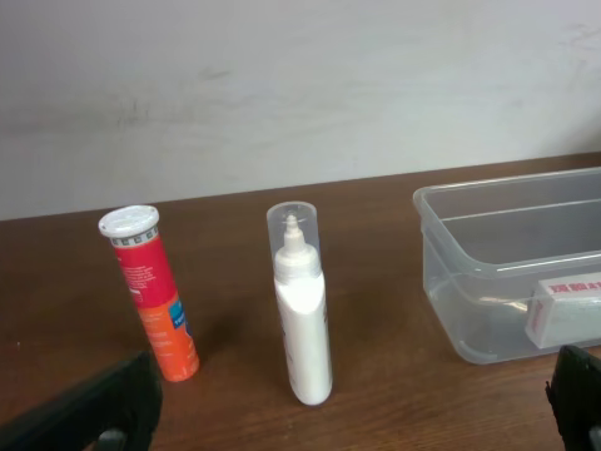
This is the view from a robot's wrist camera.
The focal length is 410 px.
Operator: Is the robot's tool lined up with the white bottle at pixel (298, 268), allowing 3 centimetres of error?
Robot: No
Operator: Which way to the white cap at pixel (128, 221) from the tool tip, left or right?
Robot: left
Operator: How far does the hand need to go straight ahead to be even with the white bottle (cm)? Digits only.
Robot: 13.3
Operator: Report the distance the container at pixel (521, 231) lies ahead of the fingertips along the gripper's heading. Measure in cm. Digits only.
Robot: 28.7
Operator: how far forward must the claw go to be level with the white cap at pixel (128, 221)
Measure in cm. Digits only.
Robot: 15.5
